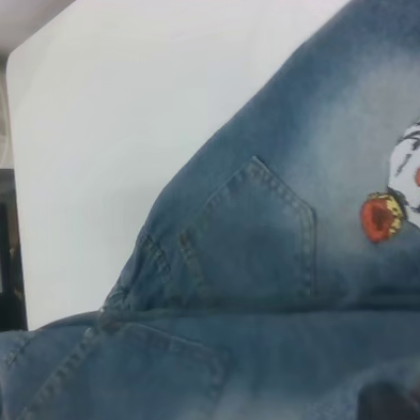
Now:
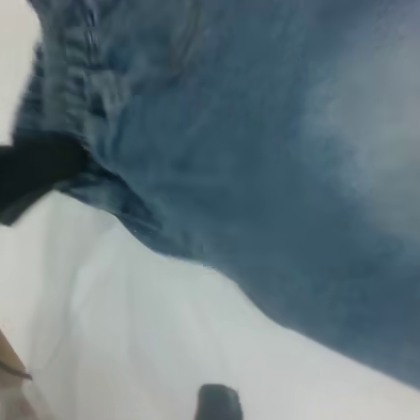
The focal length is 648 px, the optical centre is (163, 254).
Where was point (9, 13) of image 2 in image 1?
[44, 253]
